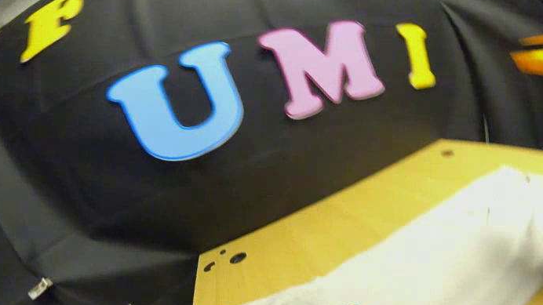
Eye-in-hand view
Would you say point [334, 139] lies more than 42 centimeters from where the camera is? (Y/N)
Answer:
Y
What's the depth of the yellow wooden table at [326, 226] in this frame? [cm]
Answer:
63.3
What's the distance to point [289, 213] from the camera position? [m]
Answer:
0.750
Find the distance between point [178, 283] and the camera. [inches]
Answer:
26.0
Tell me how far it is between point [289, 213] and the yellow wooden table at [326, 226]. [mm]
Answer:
148
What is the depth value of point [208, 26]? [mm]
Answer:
568
